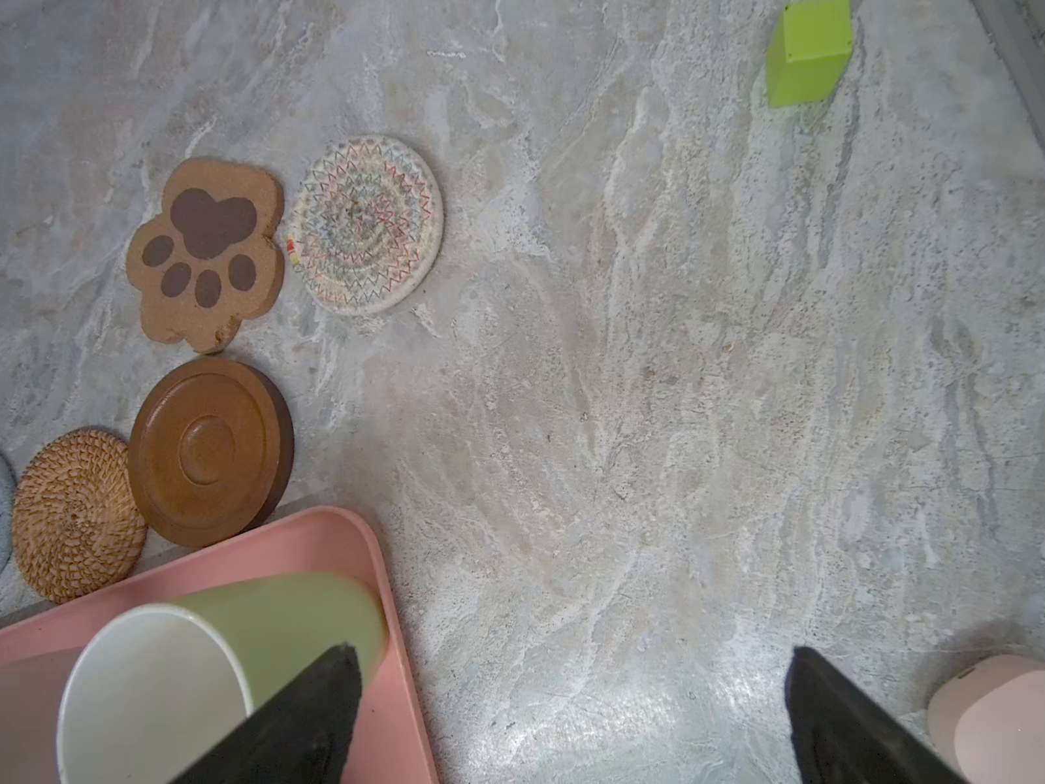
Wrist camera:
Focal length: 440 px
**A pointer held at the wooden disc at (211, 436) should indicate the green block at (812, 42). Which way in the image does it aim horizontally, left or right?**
right

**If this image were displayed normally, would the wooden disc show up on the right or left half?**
left

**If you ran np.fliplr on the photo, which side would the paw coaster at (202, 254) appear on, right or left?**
right

